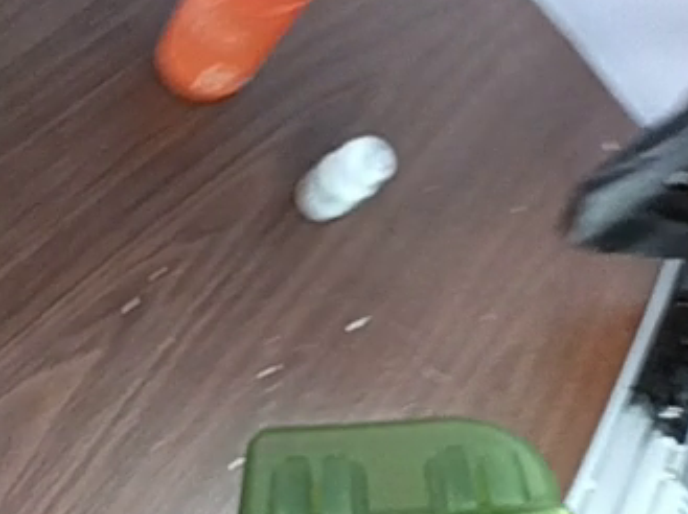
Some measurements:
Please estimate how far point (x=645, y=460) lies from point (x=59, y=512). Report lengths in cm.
Roughly 38.7 centimetres.
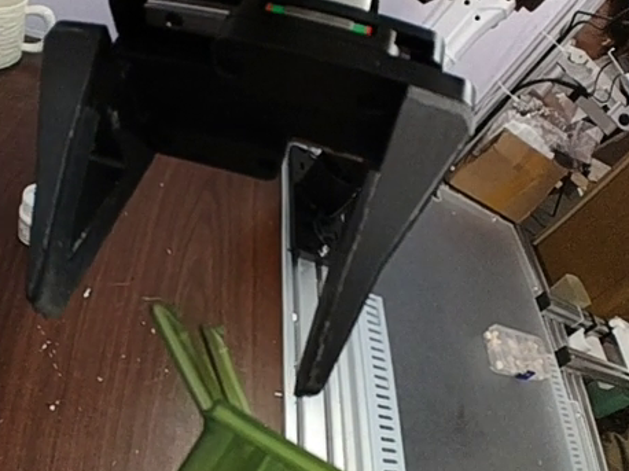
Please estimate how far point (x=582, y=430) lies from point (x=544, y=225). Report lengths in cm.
Roughly 288.8 centimetres.
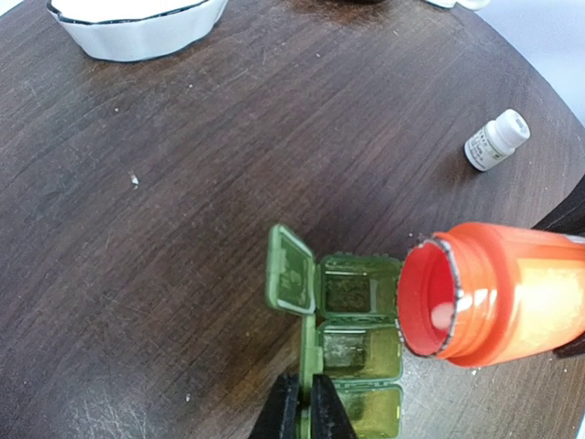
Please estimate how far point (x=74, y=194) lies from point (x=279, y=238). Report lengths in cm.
Roughly 12.4 centimetres.
